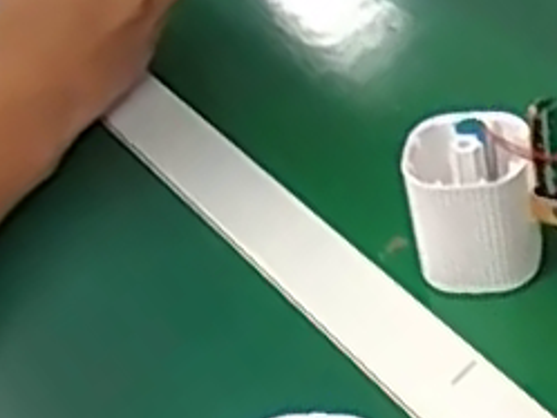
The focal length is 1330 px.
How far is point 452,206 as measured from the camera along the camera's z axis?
1.877ft

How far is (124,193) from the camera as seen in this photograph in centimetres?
72.4

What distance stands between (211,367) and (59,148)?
0.603 ft

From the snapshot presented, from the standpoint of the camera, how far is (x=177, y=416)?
614mm

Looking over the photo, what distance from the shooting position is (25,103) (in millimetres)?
718

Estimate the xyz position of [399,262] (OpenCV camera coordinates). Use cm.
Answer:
(5.7, 2.5, 62.5)

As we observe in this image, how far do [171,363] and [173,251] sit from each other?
0.236 ft

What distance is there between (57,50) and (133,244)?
11.0cm

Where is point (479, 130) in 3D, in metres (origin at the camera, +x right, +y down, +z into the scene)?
(0.090, -0.035, 0.596)

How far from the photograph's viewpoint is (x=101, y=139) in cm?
75.6

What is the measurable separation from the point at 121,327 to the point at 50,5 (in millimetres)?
183

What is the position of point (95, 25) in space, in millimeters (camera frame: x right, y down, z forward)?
(-95, -97, 726)

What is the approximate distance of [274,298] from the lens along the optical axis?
2.110 ft

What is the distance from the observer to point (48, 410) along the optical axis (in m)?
0.626

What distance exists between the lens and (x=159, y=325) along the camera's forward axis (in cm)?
65.7

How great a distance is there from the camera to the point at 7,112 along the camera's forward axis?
71.7 cm
